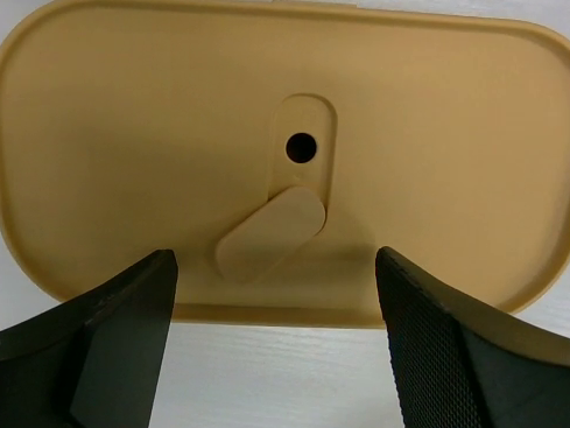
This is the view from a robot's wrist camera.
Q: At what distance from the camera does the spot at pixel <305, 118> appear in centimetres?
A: 14 centimetres
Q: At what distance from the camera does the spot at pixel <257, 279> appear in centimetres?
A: 15 centimetres
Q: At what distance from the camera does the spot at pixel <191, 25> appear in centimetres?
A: 13 centimetres
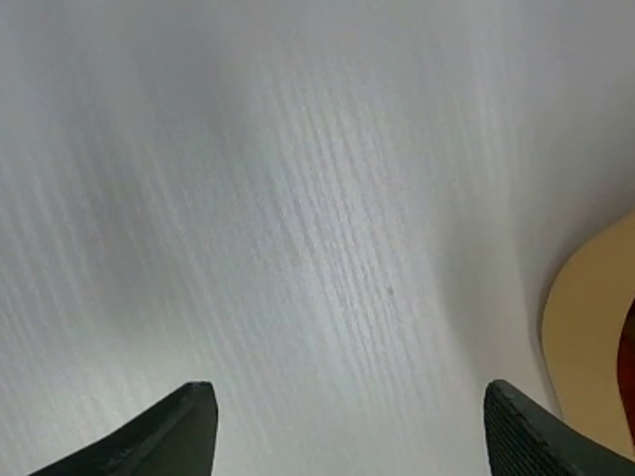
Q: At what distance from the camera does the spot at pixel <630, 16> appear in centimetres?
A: 26 centimetres
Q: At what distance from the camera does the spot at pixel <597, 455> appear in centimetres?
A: 10 centimetres
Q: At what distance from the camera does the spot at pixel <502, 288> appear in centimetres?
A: 26 centimetres
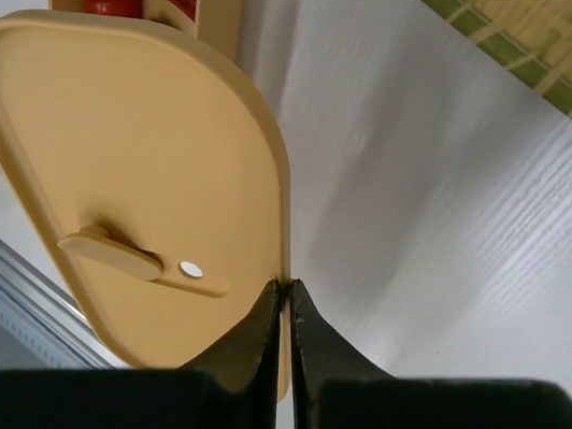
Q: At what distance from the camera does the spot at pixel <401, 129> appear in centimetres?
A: 21 centimetres
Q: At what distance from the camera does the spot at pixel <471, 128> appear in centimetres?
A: 20 centimetres
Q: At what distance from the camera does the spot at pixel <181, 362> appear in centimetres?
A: 21 centimetres
